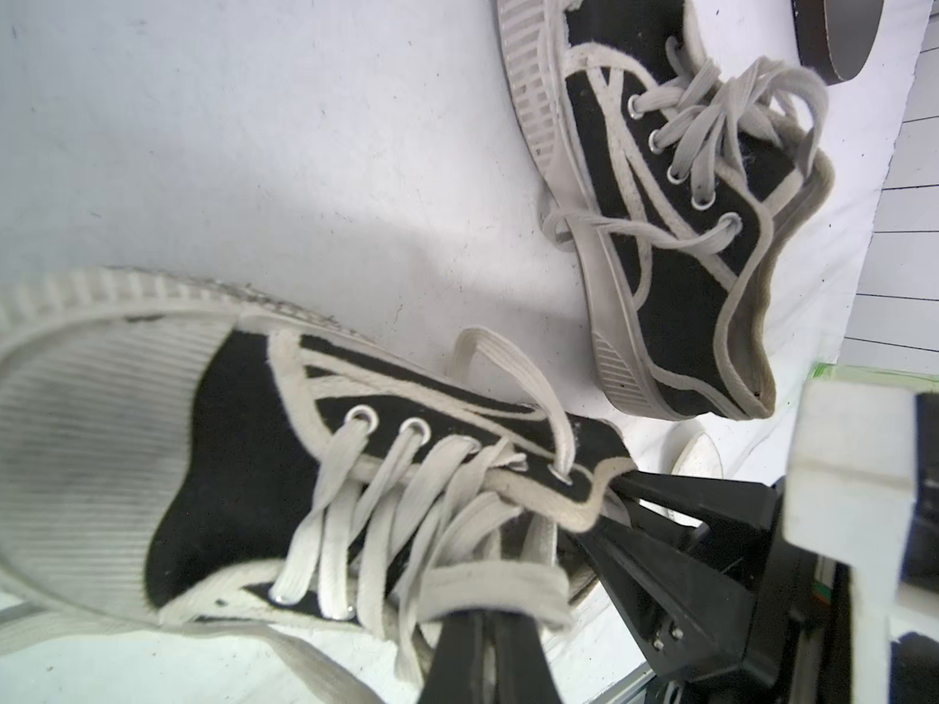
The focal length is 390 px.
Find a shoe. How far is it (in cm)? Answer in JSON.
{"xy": [687, 177], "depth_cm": 15.6}
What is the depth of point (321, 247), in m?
0.140
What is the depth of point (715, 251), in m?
0.153
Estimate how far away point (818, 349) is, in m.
0.495
